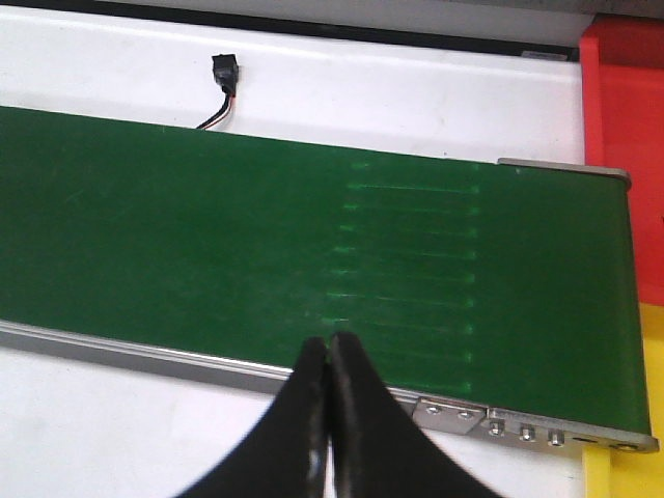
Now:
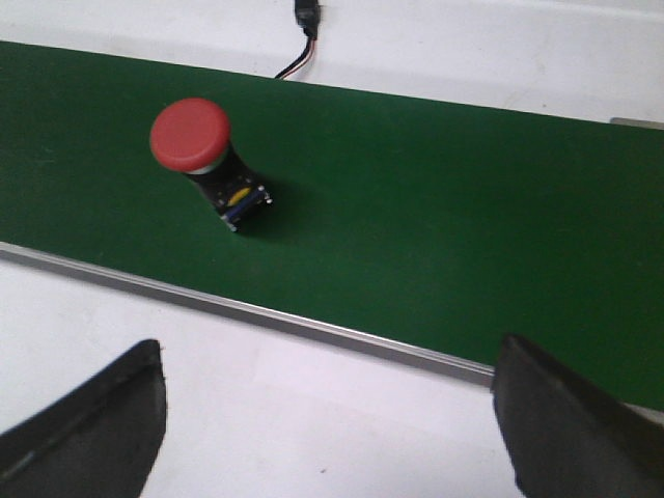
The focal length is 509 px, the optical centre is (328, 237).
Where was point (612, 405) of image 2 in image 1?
on the gripper
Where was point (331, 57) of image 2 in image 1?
[249, 112]
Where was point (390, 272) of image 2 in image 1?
[305, 308]
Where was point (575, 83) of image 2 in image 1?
[471, 133]
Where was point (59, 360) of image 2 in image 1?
out of view
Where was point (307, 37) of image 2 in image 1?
[225, 94]
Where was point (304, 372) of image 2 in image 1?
[224, 422]
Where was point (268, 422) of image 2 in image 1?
[185, 479]
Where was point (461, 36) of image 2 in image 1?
[369, 94]
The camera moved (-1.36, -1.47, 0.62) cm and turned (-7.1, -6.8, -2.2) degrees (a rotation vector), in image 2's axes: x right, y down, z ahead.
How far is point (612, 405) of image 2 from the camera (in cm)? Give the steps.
Same point in image 1: it moves with the camera, so can't triangulate
Depth ≈ 8.4 cm
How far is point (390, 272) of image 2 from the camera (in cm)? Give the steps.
Same point in image 1: (305, 308)
Lens distortion: small
With the camera's turn undone = (305, 308) rotated by (7.1, 6.8, 2.2) degrees = (364, 245)
Disparity in y = 245 - 272 = -27 px
Pixels from centre = 245 - 237 = 8 px
Depth = (focal length * move down - pixels from centre * move ahead) / disparity = (509 * (-1.47) - 8 * 0.62) / (-27) = (-748.23 - 4.96) / (-27) = -753.19 / (-27) = 27.9 cm
